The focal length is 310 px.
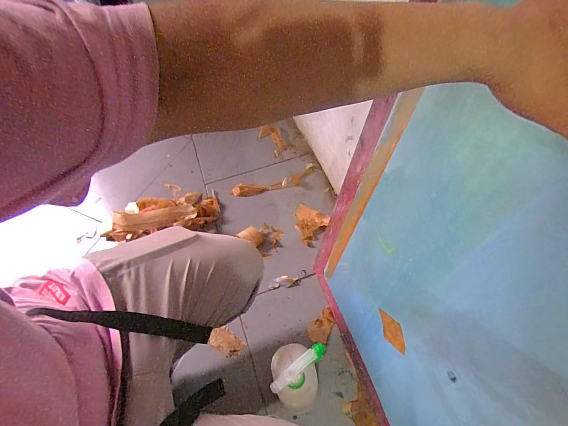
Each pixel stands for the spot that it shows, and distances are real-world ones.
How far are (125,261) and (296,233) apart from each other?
470mm

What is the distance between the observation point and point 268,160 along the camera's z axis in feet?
3.282

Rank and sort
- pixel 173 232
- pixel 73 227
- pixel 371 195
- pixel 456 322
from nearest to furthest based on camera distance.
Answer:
pixel 456 322
pixel 371 195
pixel 173 232
pixel 73 227

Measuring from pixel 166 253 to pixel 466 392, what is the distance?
1.420 feet

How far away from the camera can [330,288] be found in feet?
2.247

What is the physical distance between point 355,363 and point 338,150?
19.32 inches

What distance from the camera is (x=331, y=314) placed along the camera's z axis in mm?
709

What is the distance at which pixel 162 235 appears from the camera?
0.530 m

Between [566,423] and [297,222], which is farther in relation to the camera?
[297,222]

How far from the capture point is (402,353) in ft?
1.522

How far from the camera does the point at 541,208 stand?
240mm

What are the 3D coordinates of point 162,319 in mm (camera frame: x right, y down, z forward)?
(-161, 142, 415)

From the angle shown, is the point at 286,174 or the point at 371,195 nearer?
the point at 371,195

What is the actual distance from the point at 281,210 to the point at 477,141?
645 mm

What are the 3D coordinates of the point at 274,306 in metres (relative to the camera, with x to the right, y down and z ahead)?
(-0.022, 0.218, 0.731)

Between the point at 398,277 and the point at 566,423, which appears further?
the point at 398,277

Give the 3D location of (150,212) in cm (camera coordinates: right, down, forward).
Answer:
(-34.4, -0.1, 80.9)

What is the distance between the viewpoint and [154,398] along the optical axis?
36.3 centimetres

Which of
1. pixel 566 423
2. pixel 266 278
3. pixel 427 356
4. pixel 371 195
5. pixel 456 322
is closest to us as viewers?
pixel 566 423

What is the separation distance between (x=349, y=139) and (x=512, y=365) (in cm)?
51.7

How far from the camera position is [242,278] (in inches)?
20.48

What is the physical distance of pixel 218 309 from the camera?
49.7 cm

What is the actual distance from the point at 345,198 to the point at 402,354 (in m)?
0.259
